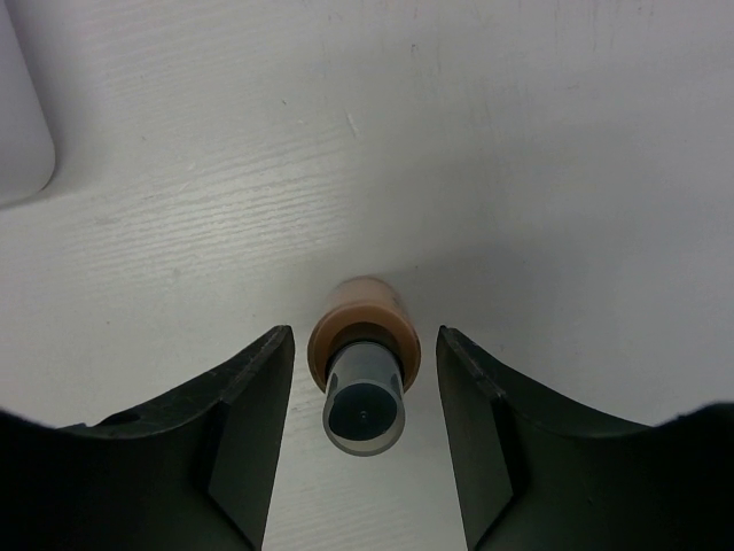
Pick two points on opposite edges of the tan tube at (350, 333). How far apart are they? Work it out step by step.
True span ≈ 3.1 cm
Opposite edges: (312, 333), (415, 333)
Span in pixels = 415 - 312 = 103 px
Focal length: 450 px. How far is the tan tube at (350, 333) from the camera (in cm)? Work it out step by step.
Depth = focal length · true span / span in pixels = 450 · 3.1 / 103 = 13.5 cm
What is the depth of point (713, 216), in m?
0.188
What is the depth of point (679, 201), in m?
0.187
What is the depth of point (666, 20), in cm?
17.7
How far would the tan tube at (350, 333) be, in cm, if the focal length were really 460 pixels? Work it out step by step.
Depth = focal length · true span / span in pixels = 460 · 3.1 / 103 = 13.8 cm
